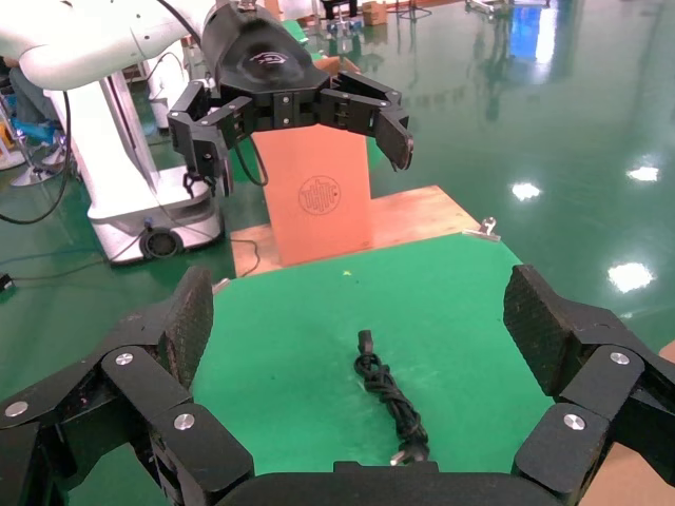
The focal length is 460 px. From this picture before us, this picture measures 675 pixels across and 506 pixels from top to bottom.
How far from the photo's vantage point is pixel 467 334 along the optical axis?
682mm

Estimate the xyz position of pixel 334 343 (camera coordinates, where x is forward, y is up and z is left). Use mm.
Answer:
(682, -134, 4)

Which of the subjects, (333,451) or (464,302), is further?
(464,302)

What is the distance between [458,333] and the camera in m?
0.686

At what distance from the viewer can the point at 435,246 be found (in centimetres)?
86.0

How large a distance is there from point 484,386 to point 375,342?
0.531ft

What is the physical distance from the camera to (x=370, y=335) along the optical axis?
0.668m

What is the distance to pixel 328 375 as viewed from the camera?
63.3 centimetres

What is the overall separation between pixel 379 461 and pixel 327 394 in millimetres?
113

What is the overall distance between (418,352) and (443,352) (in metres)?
0.036

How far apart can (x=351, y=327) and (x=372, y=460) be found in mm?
220

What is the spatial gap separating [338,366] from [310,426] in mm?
103

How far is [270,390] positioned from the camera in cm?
61.6

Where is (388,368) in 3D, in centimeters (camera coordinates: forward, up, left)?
(61.6, -15.5, -6.8)

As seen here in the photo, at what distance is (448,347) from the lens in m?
0.664

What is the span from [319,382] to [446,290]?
0.901 ft

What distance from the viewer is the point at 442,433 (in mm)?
551

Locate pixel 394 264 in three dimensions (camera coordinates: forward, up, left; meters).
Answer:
(0.826, -0.020, -0.102)

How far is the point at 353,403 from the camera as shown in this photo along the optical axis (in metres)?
0.593
